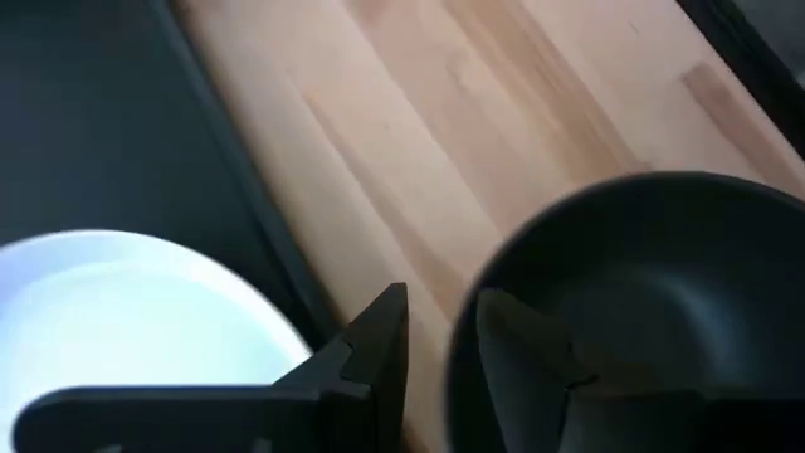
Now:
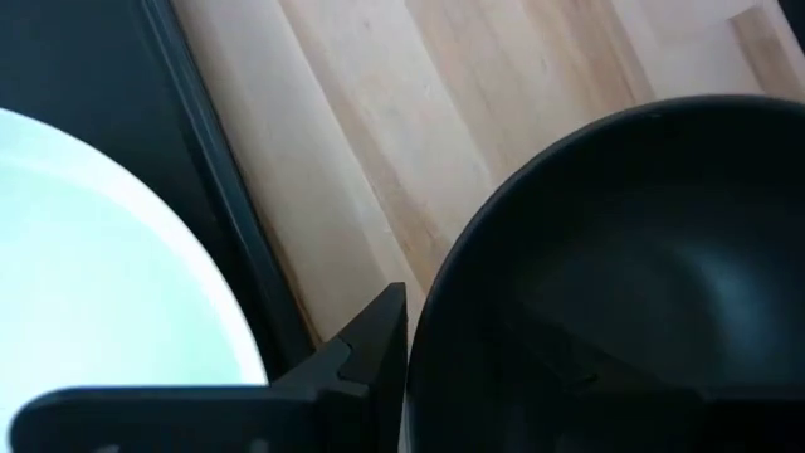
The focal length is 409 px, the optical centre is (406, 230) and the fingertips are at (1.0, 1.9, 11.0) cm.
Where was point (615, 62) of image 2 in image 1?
[590, 126]
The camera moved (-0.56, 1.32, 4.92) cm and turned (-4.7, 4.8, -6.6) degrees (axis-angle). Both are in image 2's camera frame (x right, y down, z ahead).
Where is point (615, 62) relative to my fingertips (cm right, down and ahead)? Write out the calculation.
In image 1: (590, 126)
Lens distortion: small
Without the rotation = (590, 126) rotated by (4.7, -4.8, 6.6) degrees = (566, 114)
Parallax in y = 114 - 62 = 52 px
Pixels from centre = 114 - 230 = -116 px
Depth = (focal length · move down - pixels from centre · move ahead) / parallax = (409 · 1.32 - (-116) · 4.92) / 52 = (539.88 - (-570.72)) / 52 = 1110.6 / 52 = 21.4 cm
Right of the camera ≈ 11.1 cm
Down from the camera ≈ -8.9 cm
From the fingertips = (right, down, depth) - fingertips = (11.1, -8.9, 21.4) - (1.0, 1.9, 11.0) = (10.1, -10.8, 10.4) cm
Would the fingertips close on that exact spot? no
